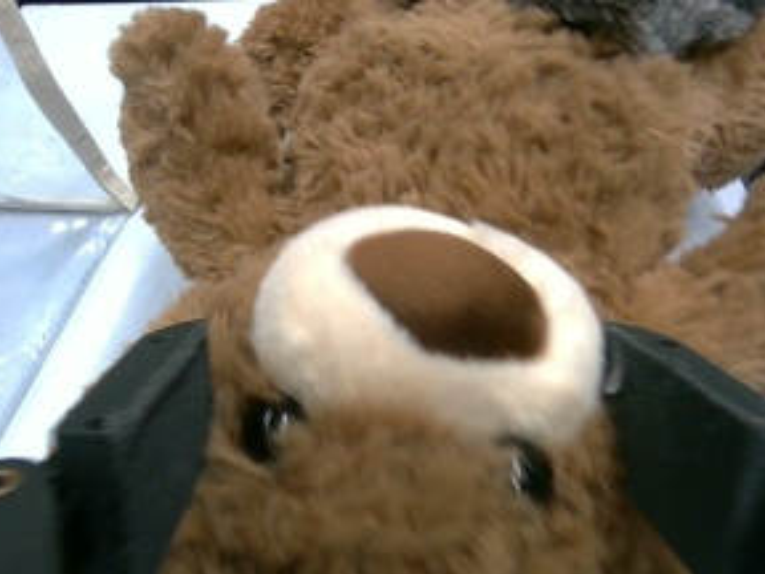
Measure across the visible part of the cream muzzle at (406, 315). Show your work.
True size ≈ 5.7 cm
Edges: (259, 292), (600, 346)
Apparent size = √((600 - 259)² + (346 - 292)²) = 345 px
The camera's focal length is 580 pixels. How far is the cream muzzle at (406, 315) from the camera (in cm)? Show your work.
Depth = focal length · true size / apparent size = 580 · 5.7 / 345 = 9.6 cm
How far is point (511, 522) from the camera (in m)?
0.084
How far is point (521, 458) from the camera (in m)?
0.088
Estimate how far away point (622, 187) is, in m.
0.154
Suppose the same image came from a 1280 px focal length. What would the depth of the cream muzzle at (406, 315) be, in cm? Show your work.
Depth = focal length · true size / apparent size = 1280 · 5.7 / 345 = 21.1 cm
